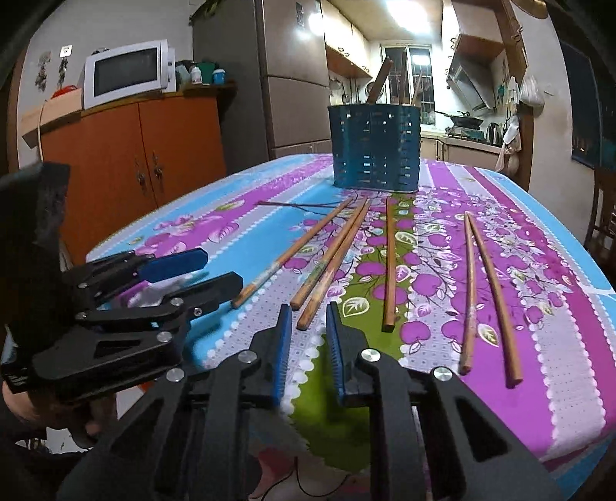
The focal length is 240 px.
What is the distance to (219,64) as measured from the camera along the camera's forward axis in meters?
0.881

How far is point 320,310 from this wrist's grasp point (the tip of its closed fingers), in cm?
2.0

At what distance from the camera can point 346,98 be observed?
283.4cm

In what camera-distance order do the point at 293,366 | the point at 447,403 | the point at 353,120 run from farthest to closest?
1. the point at 353,120
2. the point at 293,366
3. the point at 447,403

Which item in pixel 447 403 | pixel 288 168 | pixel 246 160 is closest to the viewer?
pixel 447 403

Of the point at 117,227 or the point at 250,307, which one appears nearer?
the point at 250,307

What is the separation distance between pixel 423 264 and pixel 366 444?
5.70 inches

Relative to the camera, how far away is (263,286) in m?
0.175

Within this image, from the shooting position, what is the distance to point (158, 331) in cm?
8.6

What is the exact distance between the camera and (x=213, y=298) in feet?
0.419

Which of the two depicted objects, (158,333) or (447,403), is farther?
(158,333)

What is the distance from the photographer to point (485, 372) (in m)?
0.088

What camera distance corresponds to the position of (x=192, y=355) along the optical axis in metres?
0.121

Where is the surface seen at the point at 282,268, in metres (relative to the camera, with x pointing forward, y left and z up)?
(0.195, 0.022, -0.011)

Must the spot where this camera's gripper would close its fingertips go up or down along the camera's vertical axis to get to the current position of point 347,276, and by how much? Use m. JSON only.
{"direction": "up", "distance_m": 0.020}

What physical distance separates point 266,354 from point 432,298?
0.390 feet

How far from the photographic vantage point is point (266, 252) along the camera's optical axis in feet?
0.716

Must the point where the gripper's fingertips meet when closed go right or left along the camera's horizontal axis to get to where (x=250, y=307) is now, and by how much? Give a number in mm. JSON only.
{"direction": "left", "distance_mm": 41}

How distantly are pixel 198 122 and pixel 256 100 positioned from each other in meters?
0.281

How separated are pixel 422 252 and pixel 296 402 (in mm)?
162

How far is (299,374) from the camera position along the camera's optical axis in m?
0.109

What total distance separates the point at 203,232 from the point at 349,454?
0.277m

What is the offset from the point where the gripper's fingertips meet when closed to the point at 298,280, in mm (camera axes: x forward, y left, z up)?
(48, 9, 17)

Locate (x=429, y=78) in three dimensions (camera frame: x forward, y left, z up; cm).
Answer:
(243.4, -179.2, 261.5)

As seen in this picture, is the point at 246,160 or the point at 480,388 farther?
the point at 246,160

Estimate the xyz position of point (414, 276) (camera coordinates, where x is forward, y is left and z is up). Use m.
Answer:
(0.167, -0.080, -0.017)

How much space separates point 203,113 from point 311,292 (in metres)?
1.068
